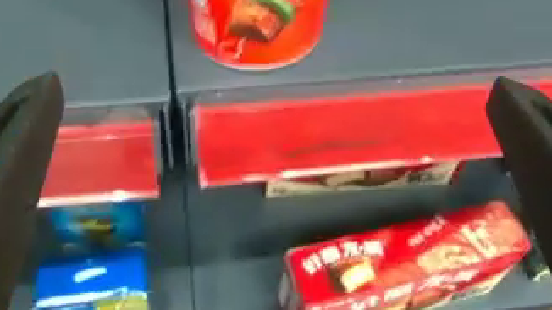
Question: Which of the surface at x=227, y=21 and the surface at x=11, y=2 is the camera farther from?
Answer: The surface at x=11, y=2, I'd say.

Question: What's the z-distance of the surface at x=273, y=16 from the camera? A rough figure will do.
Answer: 9 inches or so.

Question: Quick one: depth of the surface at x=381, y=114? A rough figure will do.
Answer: 10 inches.

